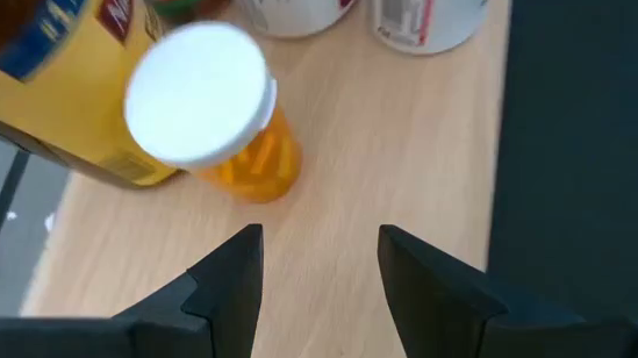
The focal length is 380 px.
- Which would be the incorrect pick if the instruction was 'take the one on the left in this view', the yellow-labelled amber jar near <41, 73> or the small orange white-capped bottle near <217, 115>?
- the small orange white-capped bottle
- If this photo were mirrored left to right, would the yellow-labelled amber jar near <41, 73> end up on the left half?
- no
